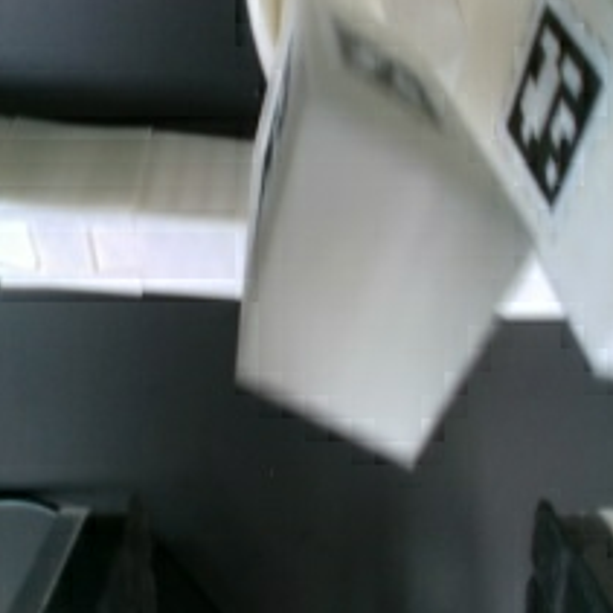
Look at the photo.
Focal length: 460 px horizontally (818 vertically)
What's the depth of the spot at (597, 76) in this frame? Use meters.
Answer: That's 0.102 m.
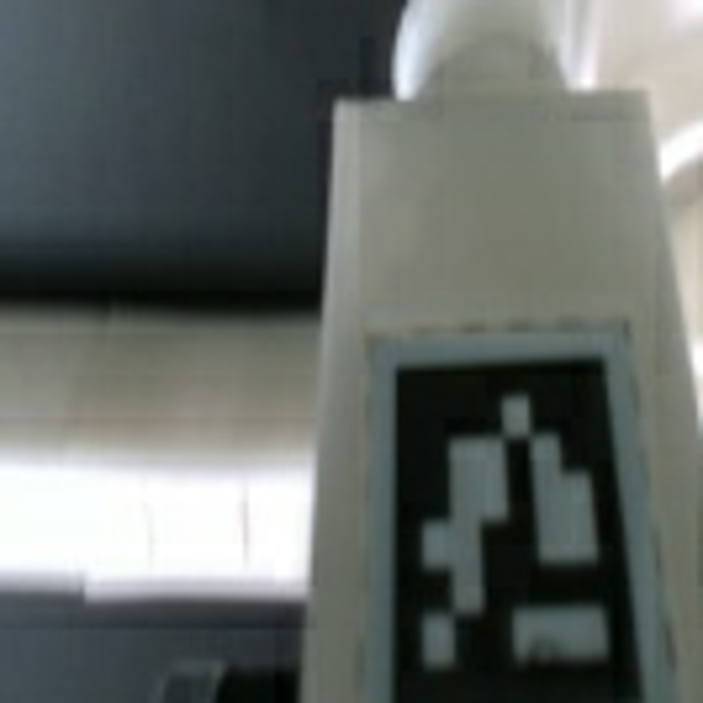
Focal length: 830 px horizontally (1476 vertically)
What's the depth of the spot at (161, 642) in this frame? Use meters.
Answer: That's 0.240 m.
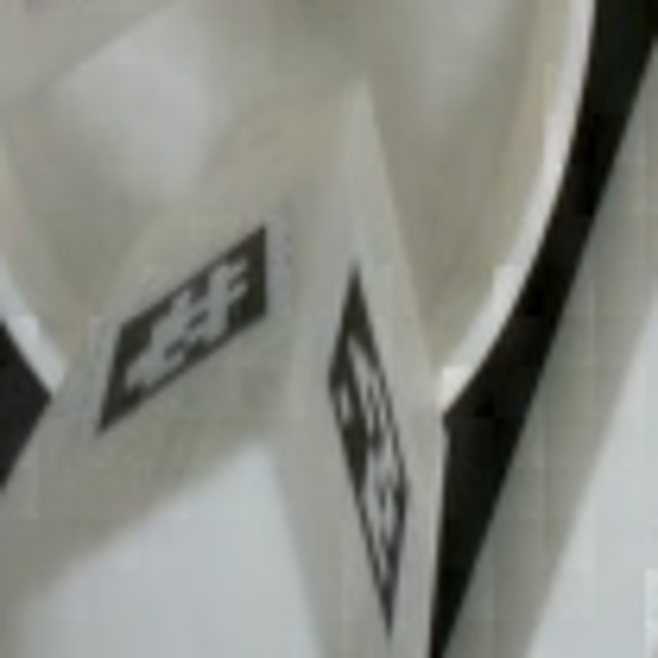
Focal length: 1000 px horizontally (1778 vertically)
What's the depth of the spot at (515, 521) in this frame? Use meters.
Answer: That's 0.187 m.
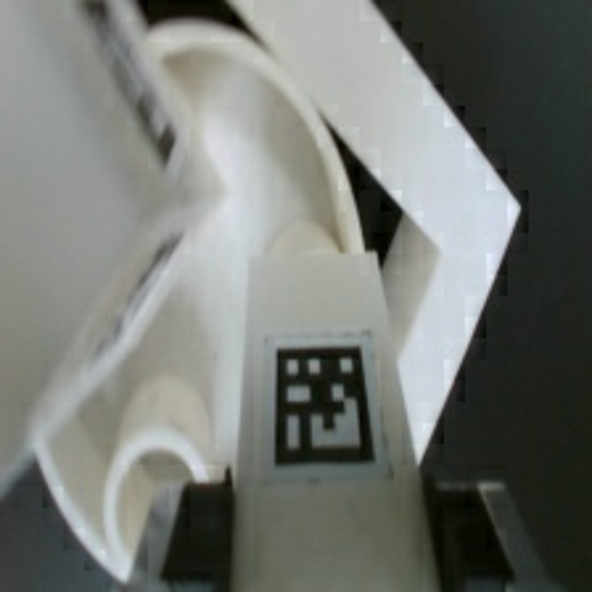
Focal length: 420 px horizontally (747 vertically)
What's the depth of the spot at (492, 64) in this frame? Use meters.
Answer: That's 0.157 m.
